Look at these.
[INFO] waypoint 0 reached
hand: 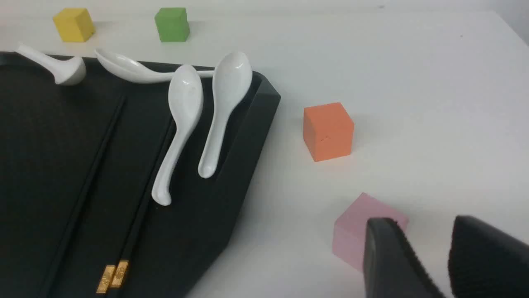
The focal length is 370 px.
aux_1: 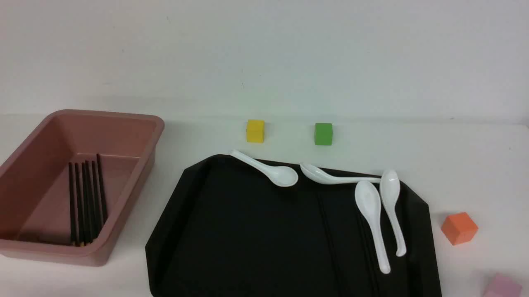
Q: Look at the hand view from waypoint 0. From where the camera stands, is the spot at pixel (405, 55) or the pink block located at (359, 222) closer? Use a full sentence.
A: When the spot at pixel (405, 55) and the pink block located at (359, 222) are compared by distance to the camera, the closer is the pink block located at (359, 222).
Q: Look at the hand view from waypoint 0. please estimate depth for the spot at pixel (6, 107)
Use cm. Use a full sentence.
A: Measured from the camera, the spot at pixel (6, 107) is 42.4 centimetres away.
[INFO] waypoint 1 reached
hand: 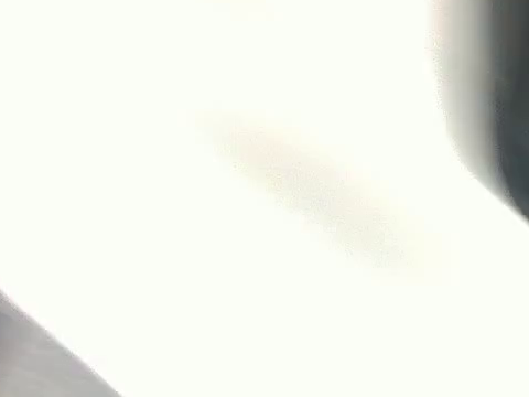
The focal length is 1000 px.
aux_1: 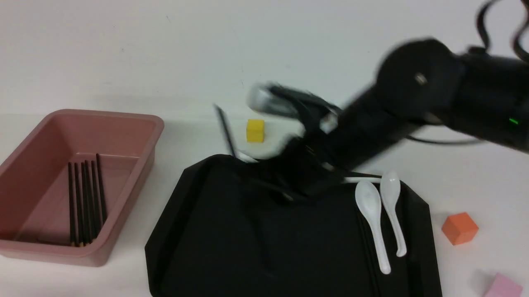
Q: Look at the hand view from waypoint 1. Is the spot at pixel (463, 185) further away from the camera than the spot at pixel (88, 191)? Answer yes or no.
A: No
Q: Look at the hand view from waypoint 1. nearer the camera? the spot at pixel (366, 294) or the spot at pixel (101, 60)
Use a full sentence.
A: The spot at pixel (366, 294) and the spot at pixel (101, 60) differ in depth, and the closer of them is the spot at pixel (366, 294).
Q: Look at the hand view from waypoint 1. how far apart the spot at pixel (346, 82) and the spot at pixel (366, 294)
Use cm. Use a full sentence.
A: The spot at pixel (366, 294) lies at a distance from the spot at pixel (346, 82) of about 8.5 centimetres.
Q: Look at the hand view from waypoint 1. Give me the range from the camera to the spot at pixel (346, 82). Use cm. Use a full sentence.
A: Relative to the camera, the spot at pixel (346, 82) sits at a depth of 40.1 centimetres.
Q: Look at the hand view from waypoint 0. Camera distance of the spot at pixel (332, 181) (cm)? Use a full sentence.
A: The spot at pixel (332, 181) has a depth from the camera of 30.7 centimetres.
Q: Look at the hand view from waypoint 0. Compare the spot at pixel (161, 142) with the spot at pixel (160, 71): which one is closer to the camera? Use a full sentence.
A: Weighing the spot at pixel (161, 142) against the spot at pixel (160, 71) for camera distance, the nearer is the spot at pixel (161, 142).
